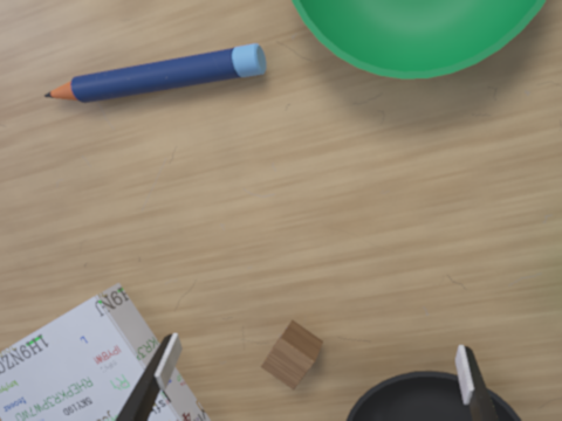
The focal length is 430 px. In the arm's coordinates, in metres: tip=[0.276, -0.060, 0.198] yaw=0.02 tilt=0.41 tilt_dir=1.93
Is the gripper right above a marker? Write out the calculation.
Marker: pixel (164, 75)
Going straight down, the gripper lands at: (361, 245)
Gap right in the image ≈ -0.104 m
Gap up in the image ≈ 0.087 m
Image right, in the arm's axes = (cos(yaw), sin(yaw)) = (cos(0.02), sin(0.02)) = (1.000, 0.020)
Image up, in the arm's axes = (-sin(yaw), cos(yaw)) = (-0.020, 1.000)
Move = gap right * image right + gap up * image up = -0.104 * (1.000, 0.020) + 0.087 * (-0.020, 1.000) = (-0.106, 0.085) m
Target = tip + move = (0.276, -0.060) + (-0.106, 0.085) = (0.170, 0.025) m
Length of the move = sqrt((-0.106)^2 + 0.085^2) = 0.136 m
Lined up (within 0.02 m)? 0.136 >= 0.02, so no
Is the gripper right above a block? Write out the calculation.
Block: pixel (293, 354)
Going straight down, the gripper lands at: (361, 245)
Gap right in the image ≈ -0.033 m
Gap up in the image ≈ -0.058 m
Image right, in the arm's axes = (cos(yaw), sin(yaw)) = (cos(0.02), sin(0.02)) = (1.000, 0.020)
Image up, in the arm's axes = (-sin(yaw), cos(yaw)) = (-0.020, 1.000)
Move = gap right * image right + gap up * image up = -0.033 * (1.000, 0.020) + (-0.058) * (-0.020, 1.000) = (-0.032, -0.059) m
Target = tip + move = (0.276, -0.060) + (-0.032, -0.059) = (0.244, -0.119) m
Length of the move = sqrt((-0.032)^2 + (-0.059)^2) = 0.067 m
Lined up (within 0.02 m)? 0.067 >= 0.02, so no
